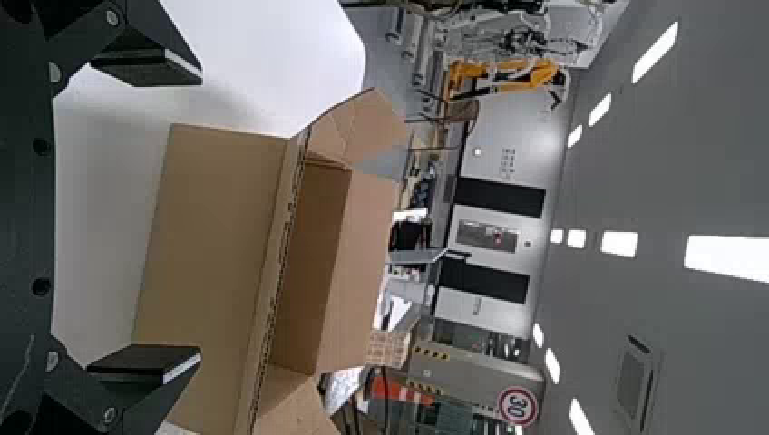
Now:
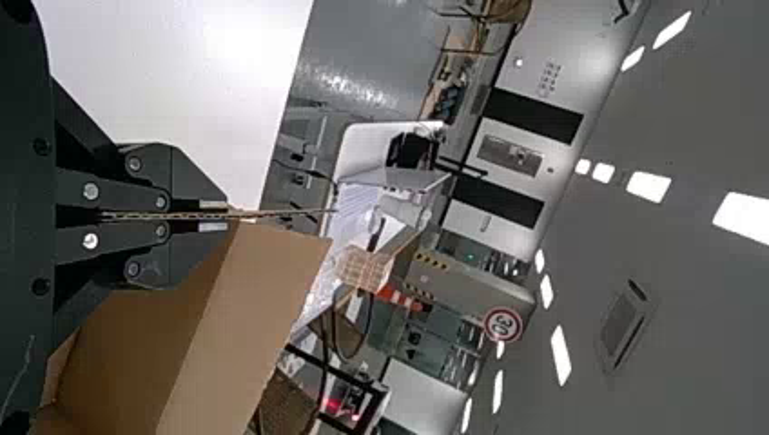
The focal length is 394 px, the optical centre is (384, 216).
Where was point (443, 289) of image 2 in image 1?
[448, 381]
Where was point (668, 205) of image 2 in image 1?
[641, 258]
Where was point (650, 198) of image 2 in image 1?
[624, 254]
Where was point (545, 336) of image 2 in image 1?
[562, 412]
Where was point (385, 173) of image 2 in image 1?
[389, 256]
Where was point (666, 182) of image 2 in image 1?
[634, 236]
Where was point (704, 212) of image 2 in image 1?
[675, 258]
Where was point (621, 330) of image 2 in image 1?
[635, 389]
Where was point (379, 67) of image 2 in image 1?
hidden
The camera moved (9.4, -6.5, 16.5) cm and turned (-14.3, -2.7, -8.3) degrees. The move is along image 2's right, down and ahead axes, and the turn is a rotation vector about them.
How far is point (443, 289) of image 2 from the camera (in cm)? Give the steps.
Same point in image 1: (448, 381)
Lens distortion: small
Corrected for the turn = (448, 381) rotated by (14.3, 2.7, 8.3) degrees = (446, 284)
Parallax in y = 284 - 289 = -5 px, too small to triangulate
Depth by eye ≈ 850.0 cm
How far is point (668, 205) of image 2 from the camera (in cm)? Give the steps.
Same point in image 1: (641, 258)
Lens distortion: small
Corrected for the turn = (641, 258) rotated by (14.3, 2.7, 8.3) degrees = (664, 198)
Parallax in y = 198 - 205 = -7 px, too small to triangulate
Depth by eye ≈ 399.8 cm
